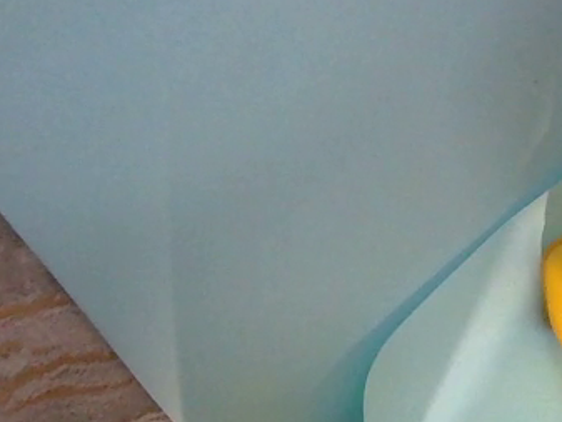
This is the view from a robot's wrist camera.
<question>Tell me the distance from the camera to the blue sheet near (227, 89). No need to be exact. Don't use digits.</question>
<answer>ninety-two millimetres</answer>
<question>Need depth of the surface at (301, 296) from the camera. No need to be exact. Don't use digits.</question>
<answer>ninety-three millimetres</answer>
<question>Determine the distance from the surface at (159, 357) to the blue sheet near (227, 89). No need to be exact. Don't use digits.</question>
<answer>thirty-seven millimetres</answer>
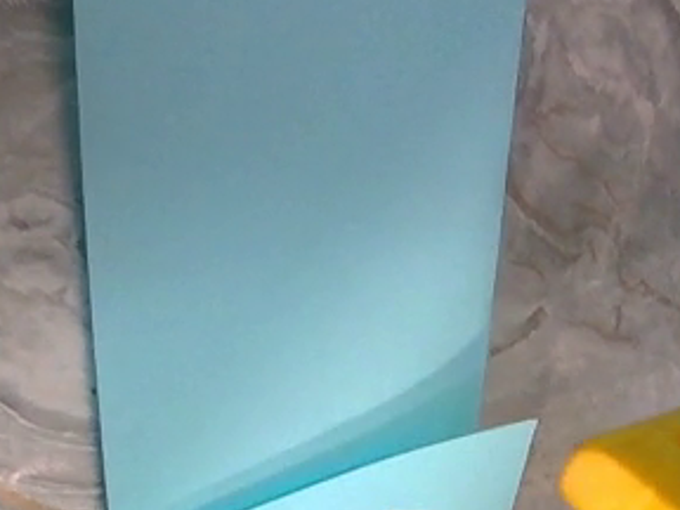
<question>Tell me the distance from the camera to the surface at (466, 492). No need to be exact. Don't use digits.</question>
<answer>two hundred thirty millimetres</answer>
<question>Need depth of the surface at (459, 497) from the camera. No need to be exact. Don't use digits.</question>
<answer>two hundred twenty-seven millimetres</answer>
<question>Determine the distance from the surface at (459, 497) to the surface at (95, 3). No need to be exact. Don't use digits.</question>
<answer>one hundred forty-nine millimetres</answer>
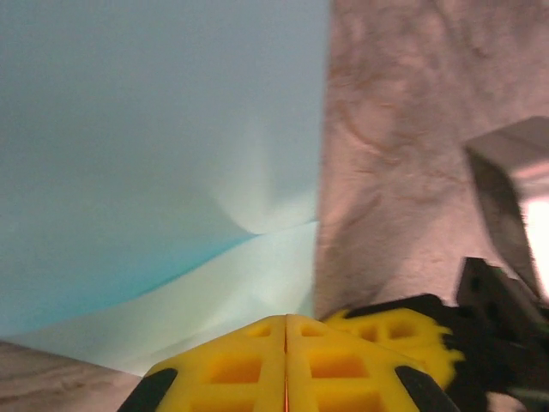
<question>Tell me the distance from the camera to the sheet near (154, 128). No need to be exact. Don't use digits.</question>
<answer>eighty-three millimetres</answer>
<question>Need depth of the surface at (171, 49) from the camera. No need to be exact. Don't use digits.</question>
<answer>eighty-two millimetres</answer>
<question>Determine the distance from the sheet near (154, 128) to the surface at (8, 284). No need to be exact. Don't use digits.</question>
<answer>forty-six millimetres</answer>
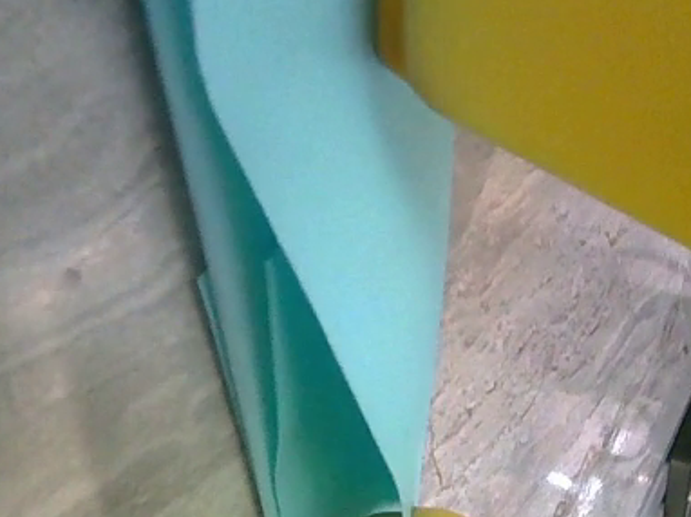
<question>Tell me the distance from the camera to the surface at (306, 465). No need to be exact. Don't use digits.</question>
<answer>seventy-eight millimetres</answer>
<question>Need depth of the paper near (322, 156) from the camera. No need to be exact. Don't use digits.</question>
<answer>sixty-eight millimetres</answer>
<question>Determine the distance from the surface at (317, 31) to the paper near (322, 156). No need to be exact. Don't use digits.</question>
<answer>eleven millimetres</answer>
